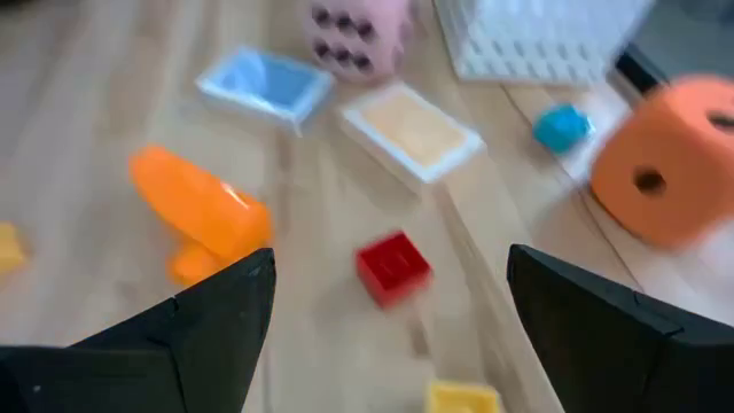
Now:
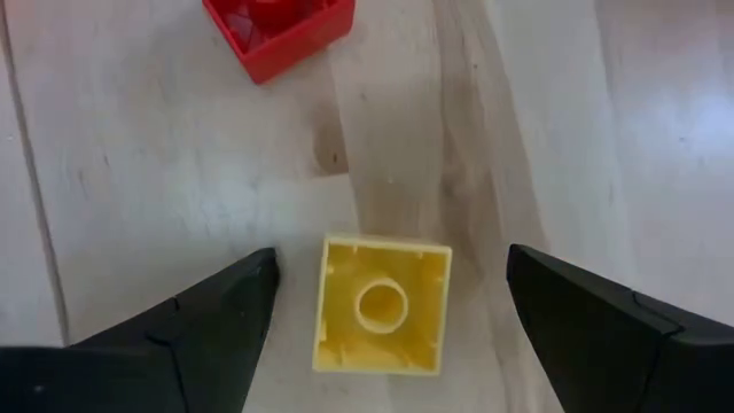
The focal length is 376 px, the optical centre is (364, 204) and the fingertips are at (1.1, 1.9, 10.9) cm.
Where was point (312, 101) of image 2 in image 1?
[408, 320]
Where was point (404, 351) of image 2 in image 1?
out of view
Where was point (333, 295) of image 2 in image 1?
out of view
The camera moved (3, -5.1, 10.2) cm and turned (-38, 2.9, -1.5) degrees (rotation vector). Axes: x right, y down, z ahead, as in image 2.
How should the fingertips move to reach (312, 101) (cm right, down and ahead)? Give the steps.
In image 1: (408, 320)
Lens distortion: small
Without the rotation = (408, 320) rotated by (38, -2.9, 1.5) degrees = (389, 62)
Parallax in x = 389 − 312 = 77 px
Pixels from centre = 389 − 364 = 25 px
Depth = (focal length × move right − pixels from centre × move ahead) / parallax = (376 × 3 − 25 × 10.2) / 77 = (1128 − 255) / 77 = 873 / 77 = 11.3 cm
Right of the camera = (x − centre x) × depth / focal length = (312 − 364) × 11.3 / 376 = -1.6 cm
Down from the camera = (y − centre y) × depth / focal length = (101 − 204) × 11.3 / 376 = -3.1 cm
From the fingertips = (right, down, depth) − fingertips = (-1.6, -3.1, 11.3) − (1.1, 1.9, 10.9) = (-2.7, -5.0, 0.4) cm
Between the fingers? no
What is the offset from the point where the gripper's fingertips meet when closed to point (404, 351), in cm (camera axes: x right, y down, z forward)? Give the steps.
In image 1: out of view, so can't triangulate
Estimated depth ≈ 9.7 cm
Right of the camera = (x − centre x) × depth / focal length = (404 − 364) × 9.7 / 376 = 1.0 cm
Down from the camera = (y − centre y) × depth / focal length = (351 − 204) × 9.7 / 376 = 3.8 cm
From the fingertips = (right, down, depth) − fingertips = (1.0, 3.8, 9.7) − (1.1, 1.9, 10.9) = (-0.1, 1.9, -1.2) cm
Between the fingers? maybe
